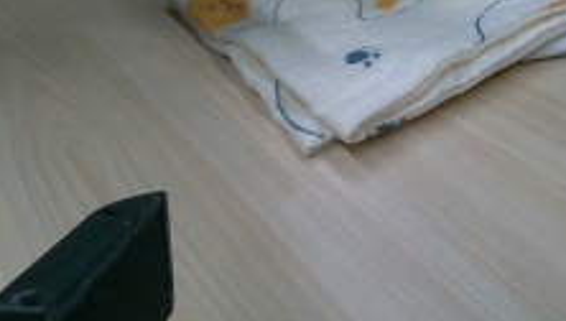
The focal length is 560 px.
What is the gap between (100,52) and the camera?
10.86 inches

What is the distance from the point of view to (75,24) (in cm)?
29.7

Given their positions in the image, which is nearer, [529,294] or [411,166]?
[529,294]

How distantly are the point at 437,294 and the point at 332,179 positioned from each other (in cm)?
5.7

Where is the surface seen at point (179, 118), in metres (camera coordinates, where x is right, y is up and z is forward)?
(-0.041, 0.017, 0.232)

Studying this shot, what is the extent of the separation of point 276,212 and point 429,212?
2.03 inches

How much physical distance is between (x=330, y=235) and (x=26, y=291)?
122 millimetres

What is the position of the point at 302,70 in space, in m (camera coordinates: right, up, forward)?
(0.008, 0.036, 0.221)

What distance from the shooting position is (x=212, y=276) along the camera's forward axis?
0.18 meters

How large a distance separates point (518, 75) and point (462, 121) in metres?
0.04

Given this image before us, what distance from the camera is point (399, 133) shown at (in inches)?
8.19

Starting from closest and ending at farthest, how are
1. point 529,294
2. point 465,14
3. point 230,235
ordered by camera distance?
point 529,294, point 230,235, point 465,14

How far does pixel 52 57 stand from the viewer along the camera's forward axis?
0.28 m

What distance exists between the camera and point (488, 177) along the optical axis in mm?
187

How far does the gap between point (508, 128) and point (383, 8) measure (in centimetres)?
8.3

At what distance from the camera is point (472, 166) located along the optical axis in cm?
19.1

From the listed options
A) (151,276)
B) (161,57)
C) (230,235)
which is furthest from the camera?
(161,57)

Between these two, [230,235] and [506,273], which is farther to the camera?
[230,235]

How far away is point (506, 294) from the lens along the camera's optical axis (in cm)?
15.6

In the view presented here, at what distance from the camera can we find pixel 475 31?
0.715ft

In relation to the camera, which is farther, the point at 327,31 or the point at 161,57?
the point at 161,57

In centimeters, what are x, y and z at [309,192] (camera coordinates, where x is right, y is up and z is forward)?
(1.0, -1.1, 19.4)

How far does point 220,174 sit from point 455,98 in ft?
0.32
